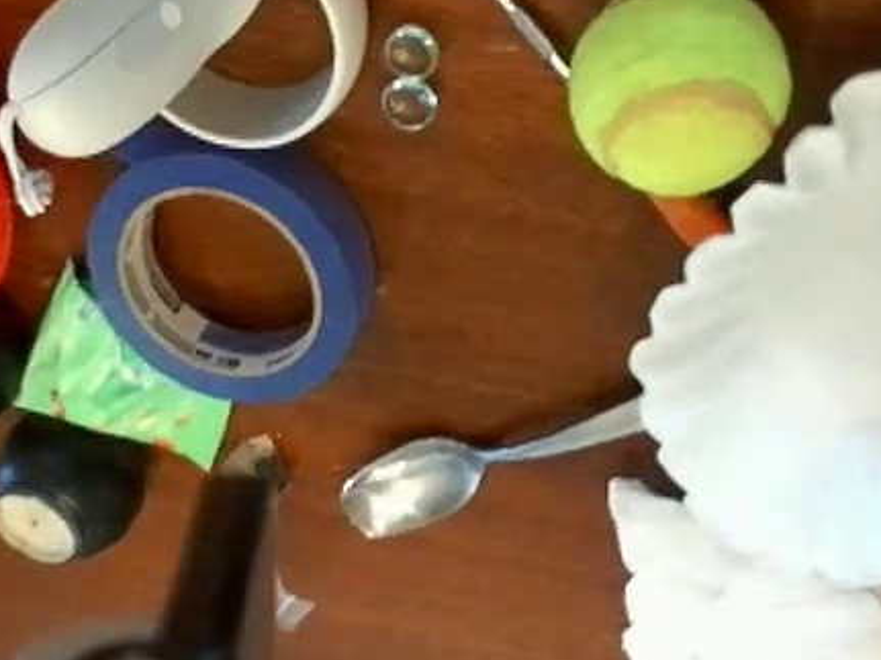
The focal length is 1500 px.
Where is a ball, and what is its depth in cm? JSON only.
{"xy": [683, 82], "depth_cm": 41.6}
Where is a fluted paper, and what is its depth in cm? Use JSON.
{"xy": [877, 334], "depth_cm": 46.6}
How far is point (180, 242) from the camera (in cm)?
59.3
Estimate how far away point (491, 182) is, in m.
0.528
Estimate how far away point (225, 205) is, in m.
0.571
